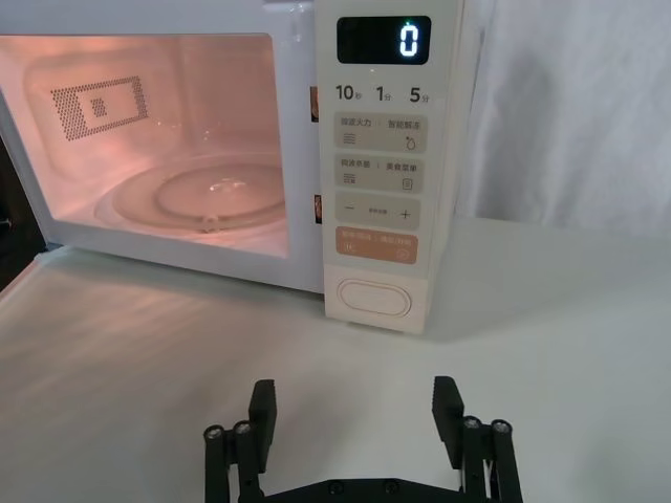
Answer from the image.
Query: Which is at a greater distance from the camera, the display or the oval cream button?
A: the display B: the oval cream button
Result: B: the oval cream button
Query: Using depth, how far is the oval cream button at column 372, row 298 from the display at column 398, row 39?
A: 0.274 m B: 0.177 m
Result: B: 0.177 m
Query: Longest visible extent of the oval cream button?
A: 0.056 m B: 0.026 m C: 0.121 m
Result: A: 0.056 m
